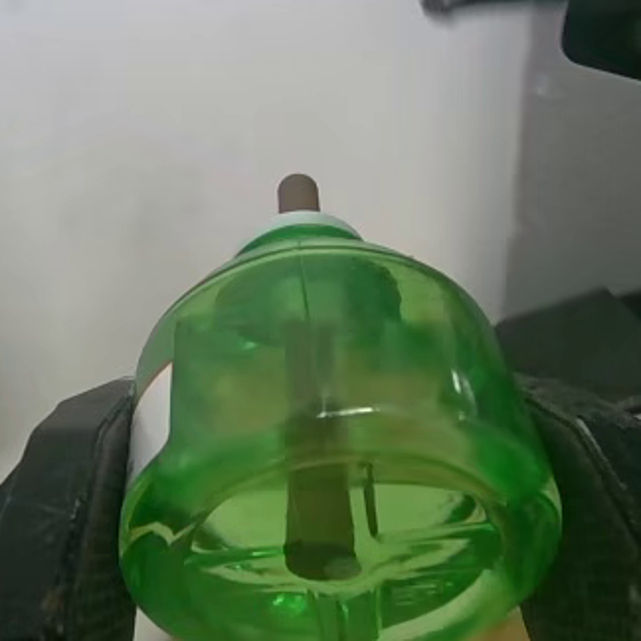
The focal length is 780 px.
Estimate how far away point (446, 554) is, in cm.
7.4
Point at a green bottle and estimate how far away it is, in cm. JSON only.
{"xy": [343, 505], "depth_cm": 7.0}
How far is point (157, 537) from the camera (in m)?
0.071
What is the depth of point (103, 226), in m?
0.271
